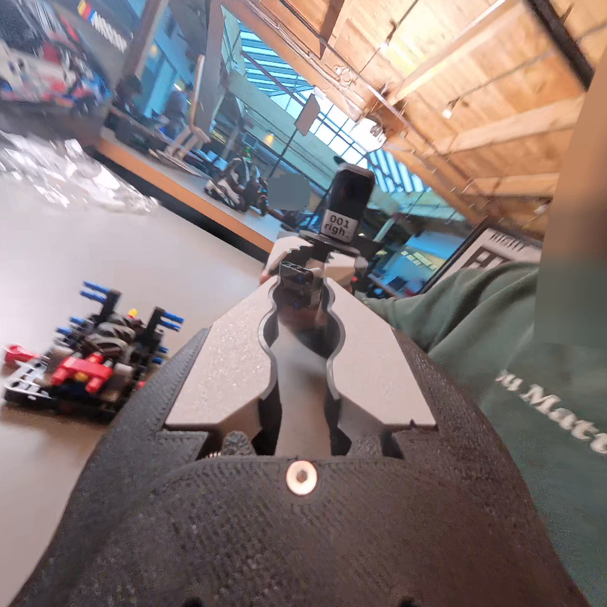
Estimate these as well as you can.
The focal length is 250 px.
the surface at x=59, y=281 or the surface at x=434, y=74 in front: the surface at x=59, y=281
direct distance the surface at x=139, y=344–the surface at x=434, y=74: 4.64 meters
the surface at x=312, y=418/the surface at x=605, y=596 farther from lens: the surface at x=312, y=418
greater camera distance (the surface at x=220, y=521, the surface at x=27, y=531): the surface at x=27, y=531
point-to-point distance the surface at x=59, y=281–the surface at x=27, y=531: 0.20 meters
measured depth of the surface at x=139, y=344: 0.21 meters
